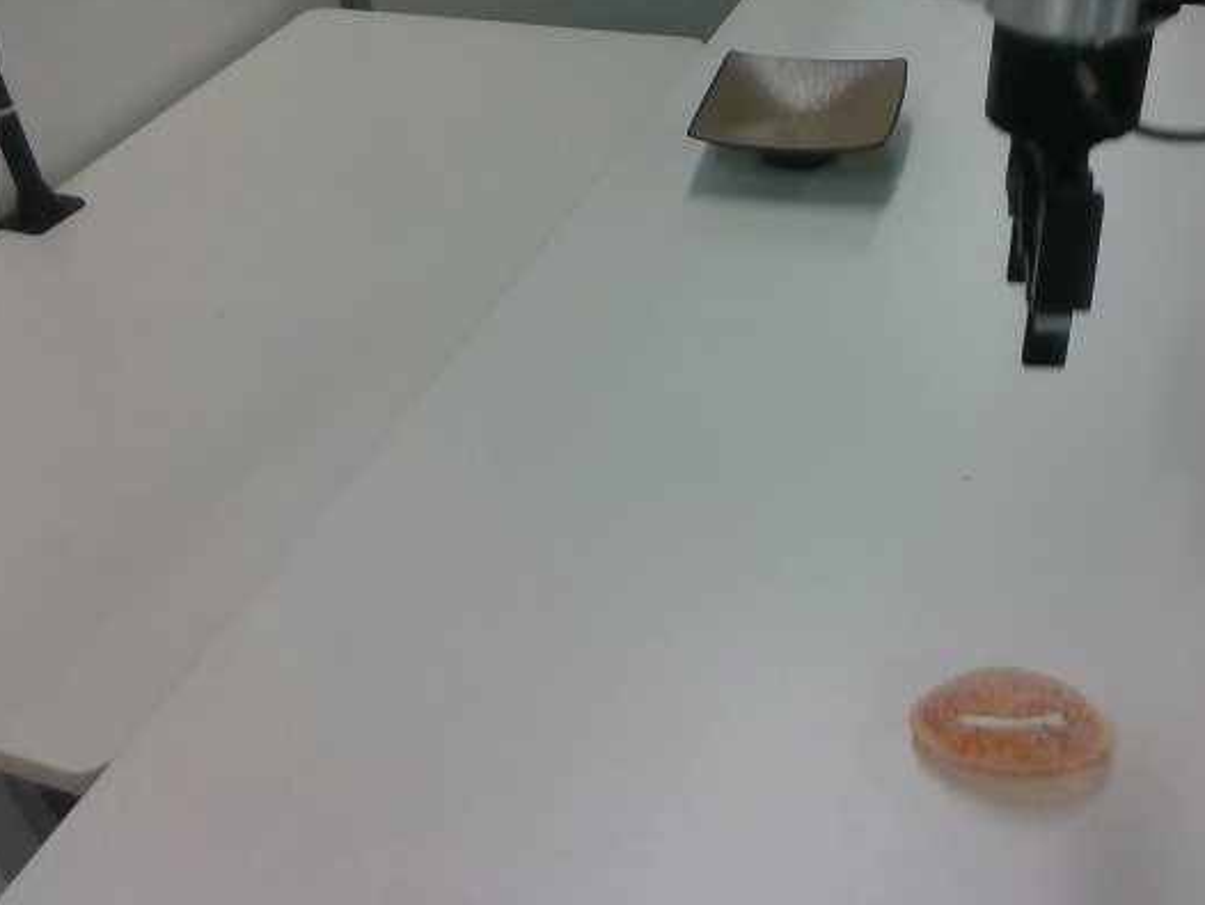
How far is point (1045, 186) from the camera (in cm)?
67.6
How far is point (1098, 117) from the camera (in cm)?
66.0
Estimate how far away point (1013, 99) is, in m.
0.671
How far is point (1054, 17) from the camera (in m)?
0.632
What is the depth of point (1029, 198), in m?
0.696
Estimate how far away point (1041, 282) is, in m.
0.667
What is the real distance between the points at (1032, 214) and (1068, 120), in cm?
5.4
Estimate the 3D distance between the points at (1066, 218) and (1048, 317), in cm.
6.1
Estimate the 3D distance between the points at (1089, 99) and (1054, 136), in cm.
2.3
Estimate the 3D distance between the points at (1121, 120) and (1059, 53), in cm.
4.7
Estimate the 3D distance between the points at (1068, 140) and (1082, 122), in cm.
1.1
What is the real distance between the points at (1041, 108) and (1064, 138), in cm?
1.8
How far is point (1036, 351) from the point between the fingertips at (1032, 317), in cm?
5.8
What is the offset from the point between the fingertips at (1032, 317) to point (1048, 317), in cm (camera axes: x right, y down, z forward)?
-0.8, 0.2, -6.4
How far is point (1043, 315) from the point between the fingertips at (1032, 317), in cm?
6.5
